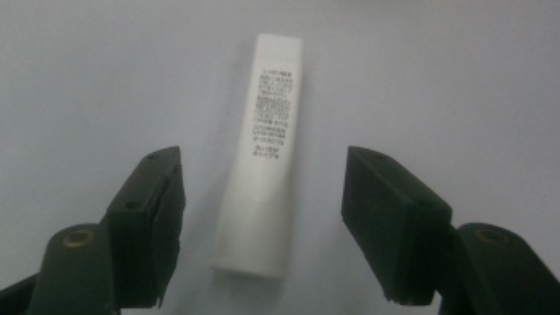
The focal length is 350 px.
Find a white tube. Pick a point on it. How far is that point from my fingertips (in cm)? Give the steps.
Where the fingertips would meet: at (260, 175), depth: about 11.4 cm
White tube: at (254, 223), depth: about 12.5 cm
Ahead = object depth - fingertip depth = 12.5 - 11.4 = 1.1 cm
Right of the fingertips: about -0.1 cm
Down from the fingertips: about 1.8 cm
Total distance = sqrt(ahead^2 + right^2 + down^2) = sqrt(1.1^2 + (-0.1)^2 + 1.8^2) = 2.1 cm
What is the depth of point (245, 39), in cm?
16.2
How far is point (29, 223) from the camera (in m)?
0.135
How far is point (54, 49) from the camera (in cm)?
16.0
